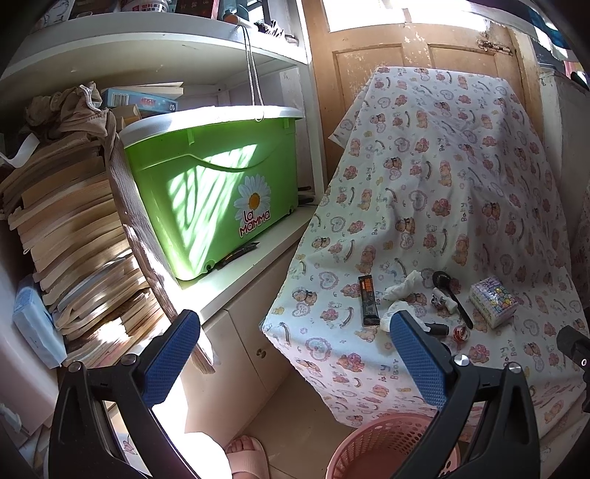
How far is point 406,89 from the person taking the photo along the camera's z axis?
0.379 m

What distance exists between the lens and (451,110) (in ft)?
1.097

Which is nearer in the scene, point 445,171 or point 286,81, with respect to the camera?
point 445,171

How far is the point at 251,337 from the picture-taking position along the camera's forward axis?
1.419ft

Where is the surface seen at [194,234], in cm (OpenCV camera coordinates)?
(-16.2, -1.9, 34.5)

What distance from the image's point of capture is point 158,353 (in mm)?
68

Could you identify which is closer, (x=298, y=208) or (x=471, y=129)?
(x=471, y=129)

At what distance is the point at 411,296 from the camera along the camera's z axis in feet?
0.996

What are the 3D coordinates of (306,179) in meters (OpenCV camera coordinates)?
(0.037, -0.197, 0.648)

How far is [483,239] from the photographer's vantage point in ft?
0.903

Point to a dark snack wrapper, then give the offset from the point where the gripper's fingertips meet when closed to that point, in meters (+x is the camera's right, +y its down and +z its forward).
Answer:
(369, 300), offset (0.108, 0.043, 0.172)

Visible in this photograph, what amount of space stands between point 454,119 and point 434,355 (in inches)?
19.44

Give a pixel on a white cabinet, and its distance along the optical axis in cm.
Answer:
(240, 332), 40.0 cm

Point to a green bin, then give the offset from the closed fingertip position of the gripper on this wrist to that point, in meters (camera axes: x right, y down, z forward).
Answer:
(218, 192), offset (-0.128, -0.127, 0.234)

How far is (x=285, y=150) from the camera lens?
0.511m

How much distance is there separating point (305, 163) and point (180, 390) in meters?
0.632

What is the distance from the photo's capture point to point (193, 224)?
1.109 feet

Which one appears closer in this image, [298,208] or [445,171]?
[445,171]

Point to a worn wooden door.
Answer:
(417, 52)

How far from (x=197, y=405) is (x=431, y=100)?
0.788 meters

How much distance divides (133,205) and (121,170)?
0.049 metres
